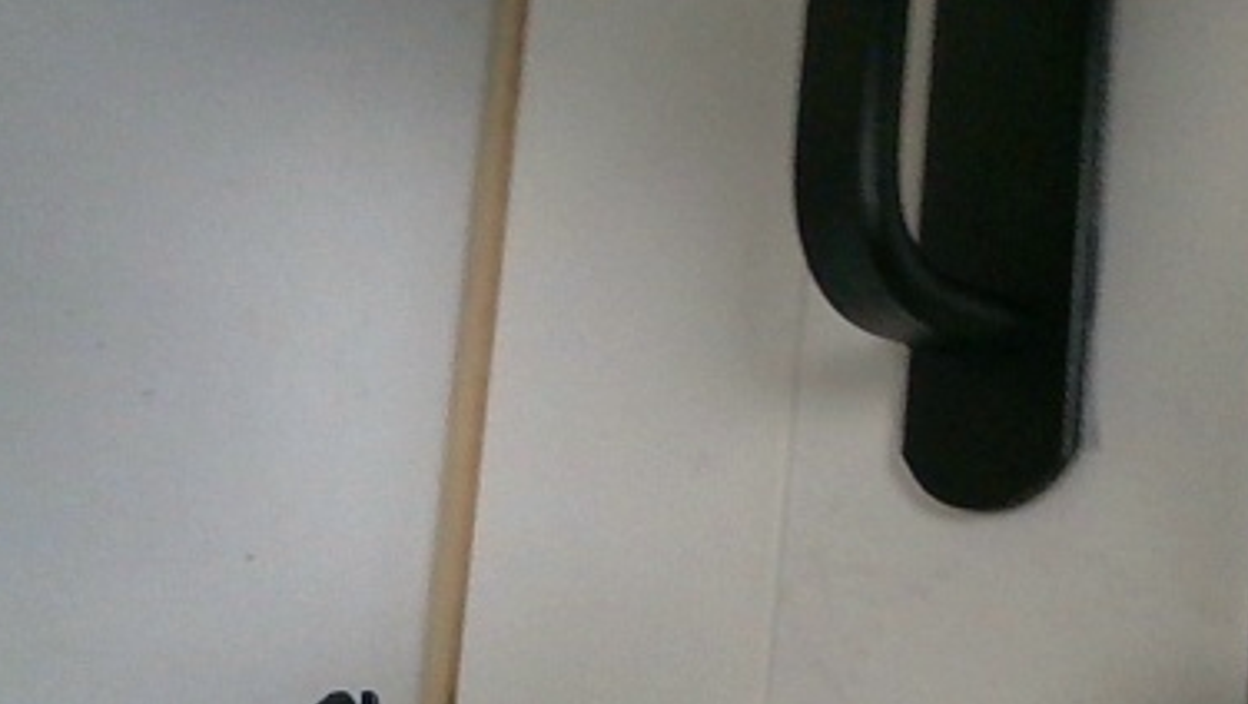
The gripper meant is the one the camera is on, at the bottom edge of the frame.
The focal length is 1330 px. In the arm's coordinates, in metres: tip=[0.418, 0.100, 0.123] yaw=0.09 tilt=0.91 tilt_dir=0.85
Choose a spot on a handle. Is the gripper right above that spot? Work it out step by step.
Handle: at (1000, 94)
Spot straight below the gripper: (51, 550)
Gap right in the image ~ 0.058 m
Gap up in the image ~ 0.066 m
Image right, in the arm's axes = (cos(yaw), sin(yaw)) = (cos(0.09), sin(0.09)) = (0.996, 0.090)
Image up, in the arm's axes = (-sin(yaw), cos(yaw)) = (-0.090, 0.996)
Move = gap right * image right + gap up * image up = 0.058 * (0.996, 0.090) + 0.066 * (-0.090, 0.996) = (0.052, 0.071) m
Target = tip + move = (0.418, 0.100) + (0.052, 0.071) = (0.470, 0.171) m
Length of the move = sqrt(0.052**2 + 0.071**2) = 0.088 m
Lined up (within 0.02 m)? 0.088 >= 0.02, so no
